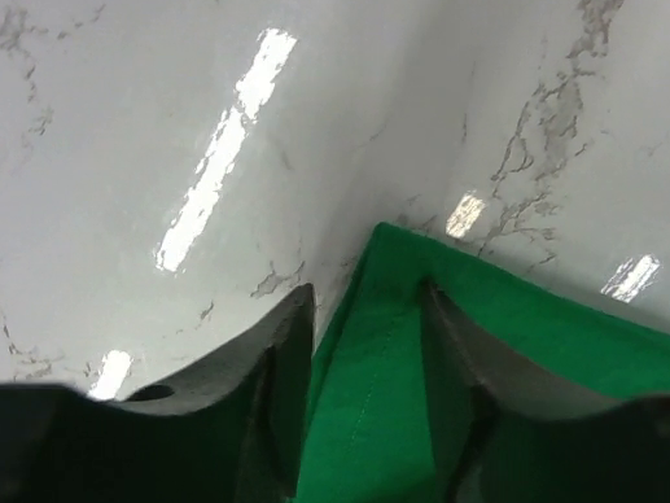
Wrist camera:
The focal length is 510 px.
Work out which of the spot at pixel (230, 278) and the spot at pixel (118, 432) is closer to the camera.
=> Looks like the spot at pixel (118, 432).
Work out which of the spot at pixel (397, 502) and the spot at pixel (160, 200) is closer to the camera.
=> Looks like the spot at pixel (160, 200).
Work out which of the spot at pixel (531, 381) and the spot at pixel (596, 266) is closer to the camera.
=> Looks like the spot at pixel (531, 381).
How far is the spot at pixel (351, 272) from where the picture was taken, in centimetres?
=> The spot at pixel (351, 272) sits about 15.4 cm away.
distance from the spot at pixel (596, 266) to the spot at pixel (118, 432), in centimetres?
=> 14.4 cm or so.
Estimate, in the real 3D scene, the distance from the spot at pixel (397, 502) to the spot at pixel (351, 272). (Unit: centimetres)
=> My estimate is 9.8 cm.
The spot at pixel (160, 200) from the spot at pixel (230, 278), distance, in centimetres?
=> 3.0 cm
